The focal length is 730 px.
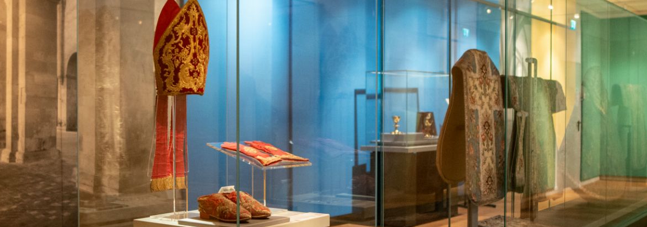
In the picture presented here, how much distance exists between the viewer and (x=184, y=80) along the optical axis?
8.82 feet

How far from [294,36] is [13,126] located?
8.32 feet

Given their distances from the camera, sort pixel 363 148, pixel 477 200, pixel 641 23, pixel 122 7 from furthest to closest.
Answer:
pixel 641 23 > pixel 477 200 > pixel 363 148 > pixel 122 7

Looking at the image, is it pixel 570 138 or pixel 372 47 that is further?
pixel 570 138

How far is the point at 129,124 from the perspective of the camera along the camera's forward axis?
2759 mm

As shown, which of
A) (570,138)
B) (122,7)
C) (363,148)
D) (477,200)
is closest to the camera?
(122,7)

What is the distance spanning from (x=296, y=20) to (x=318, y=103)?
347mm

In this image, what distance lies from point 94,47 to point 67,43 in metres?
2.05

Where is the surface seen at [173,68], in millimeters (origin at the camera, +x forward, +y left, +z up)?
(2711, 552, 168)

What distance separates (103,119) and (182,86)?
0.34 metres

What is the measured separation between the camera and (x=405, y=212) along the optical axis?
4.63 metres

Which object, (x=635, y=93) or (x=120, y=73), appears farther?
(x=635, y=93)

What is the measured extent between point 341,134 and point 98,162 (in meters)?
0.96

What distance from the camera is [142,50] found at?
109 inches

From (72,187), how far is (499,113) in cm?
277

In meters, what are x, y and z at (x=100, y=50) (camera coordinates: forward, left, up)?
(2.78, 0.84, 0.24)

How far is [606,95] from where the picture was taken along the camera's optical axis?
5856mm

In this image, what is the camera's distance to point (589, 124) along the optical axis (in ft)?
18.2

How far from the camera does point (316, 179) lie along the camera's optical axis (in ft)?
9.46

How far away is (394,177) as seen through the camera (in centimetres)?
463

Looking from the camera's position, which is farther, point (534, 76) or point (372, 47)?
point (534, 76)

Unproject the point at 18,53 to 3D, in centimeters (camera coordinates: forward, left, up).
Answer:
(456, 189, 37)

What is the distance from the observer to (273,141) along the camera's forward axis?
8.79 feet
